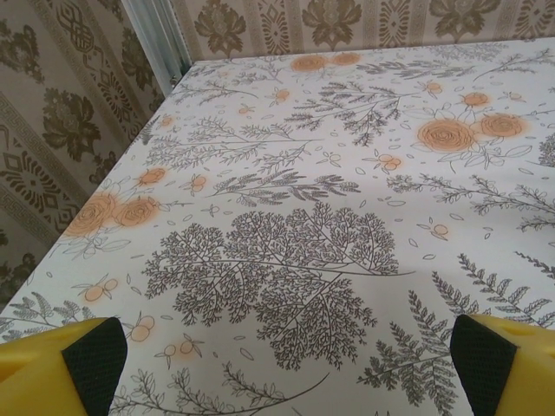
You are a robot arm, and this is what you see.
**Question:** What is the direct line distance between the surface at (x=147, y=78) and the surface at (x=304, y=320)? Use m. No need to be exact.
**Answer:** 0.39 m

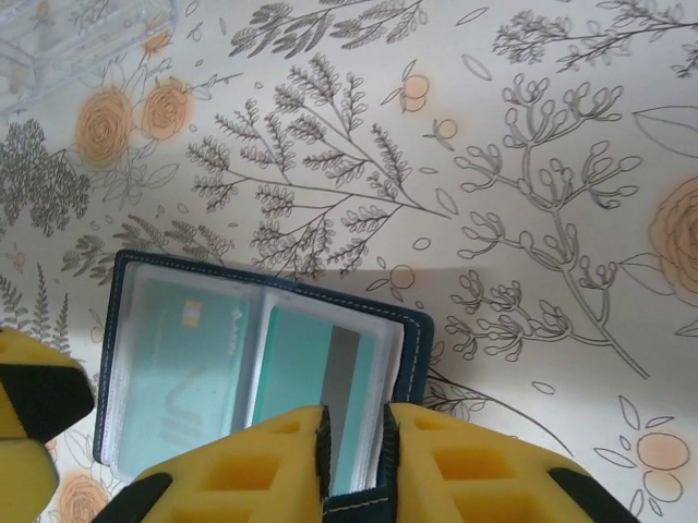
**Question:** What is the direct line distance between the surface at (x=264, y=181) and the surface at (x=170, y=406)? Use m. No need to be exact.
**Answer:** 0.10 m

